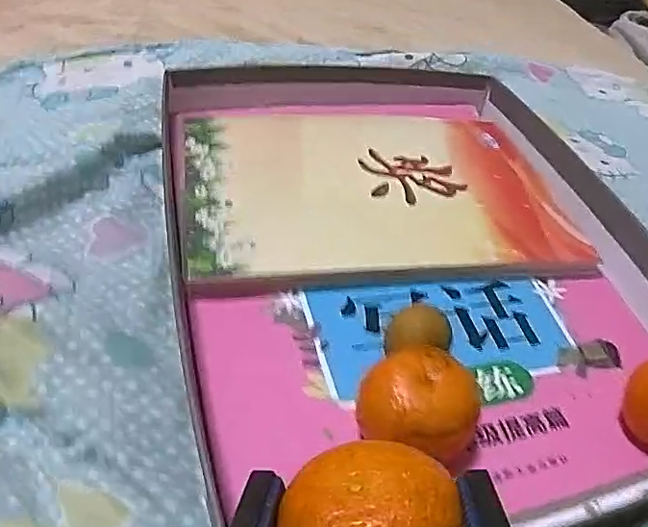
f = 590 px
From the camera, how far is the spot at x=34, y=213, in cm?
Along the camera's viewing axis, the spot at x=34, y=213 is 24.9cm out.
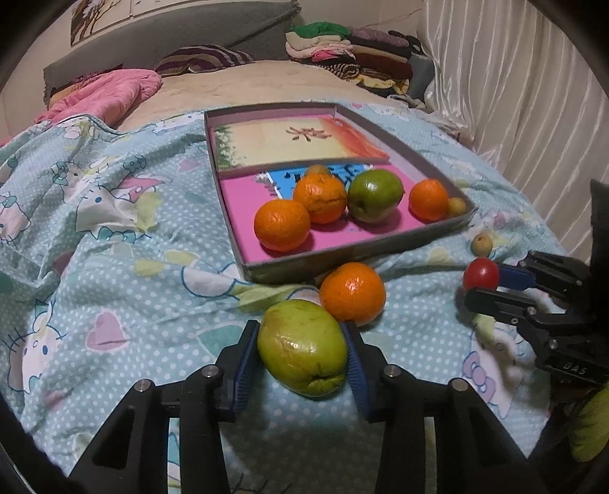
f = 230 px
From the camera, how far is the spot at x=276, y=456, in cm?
Along the camera's viewing axis, the spot at x=276, y=456 is 8.1cm out.
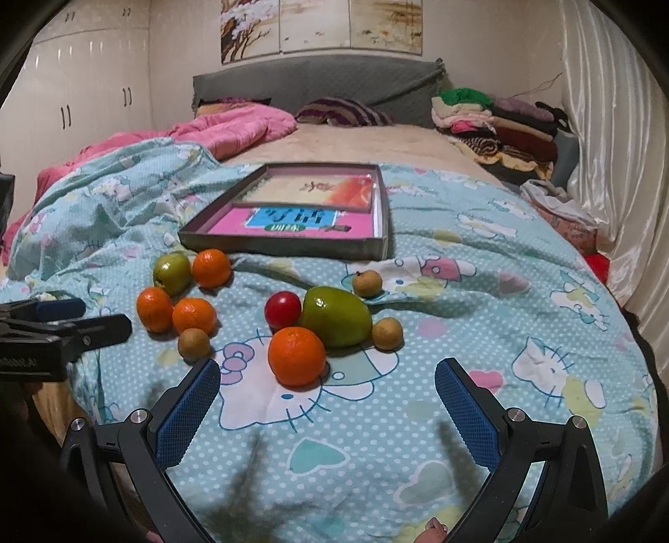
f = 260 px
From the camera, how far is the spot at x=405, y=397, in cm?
Along the camera's viewing axis, the spot at x=405, y=397 is 14.6cm out.
